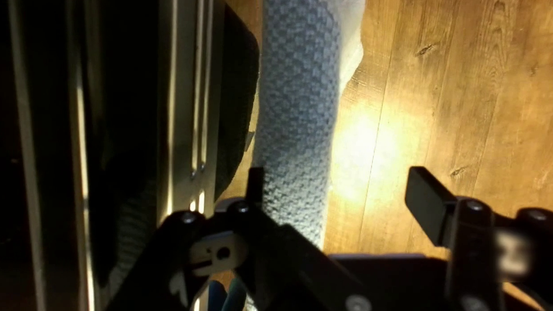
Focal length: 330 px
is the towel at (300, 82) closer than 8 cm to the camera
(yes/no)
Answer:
No.
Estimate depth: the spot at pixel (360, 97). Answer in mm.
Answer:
~934 mm.
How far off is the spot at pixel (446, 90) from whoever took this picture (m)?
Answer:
~0.893 m.
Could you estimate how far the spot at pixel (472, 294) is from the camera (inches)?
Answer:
~2.8 in.
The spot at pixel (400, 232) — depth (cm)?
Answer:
~100.3 cm.
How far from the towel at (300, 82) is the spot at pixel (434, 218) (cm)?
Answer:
~7.9 cm.
